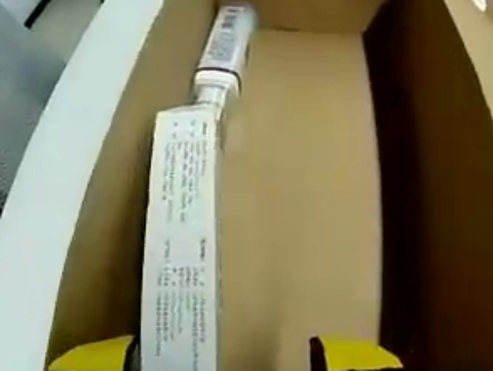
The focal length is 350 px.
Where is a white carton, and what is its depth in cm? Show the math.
Position in the image: (180, 271)
Endpoints: (145, 247), (217, 247)
Apparent size = 217 - 145 = 72 px
Physical size ≈ 2.8 cm
Depth = focal length * physical size / apparent size = 350 * 2.8 / 72 = 13.6 cm
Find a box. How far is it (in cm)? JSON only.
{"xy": [418, 192], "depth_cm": 17.6}
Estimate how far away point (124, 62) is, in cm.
27.2
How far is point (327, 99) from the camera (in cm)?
23.1
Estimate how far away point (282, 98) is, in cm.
23.5
